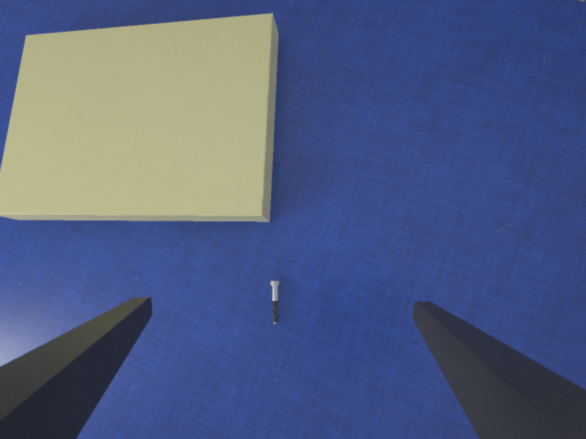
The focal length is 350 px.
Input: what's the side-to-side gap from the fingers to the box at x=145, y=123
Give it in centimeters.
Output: left: 12.1 centimeters
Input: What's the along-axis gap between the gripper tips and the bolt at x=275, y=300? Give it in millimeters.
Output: 132 millimeters
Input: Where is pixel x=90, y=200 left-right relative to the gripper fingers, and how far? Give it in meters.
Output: left: 0.166 meters
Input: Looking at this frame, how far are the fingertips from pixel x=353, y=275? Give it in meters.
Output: 0.152 meters
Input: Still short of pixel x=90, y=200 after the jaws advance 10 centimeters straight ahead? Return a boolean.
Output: true
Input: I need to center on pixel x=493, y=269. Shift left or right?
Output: right
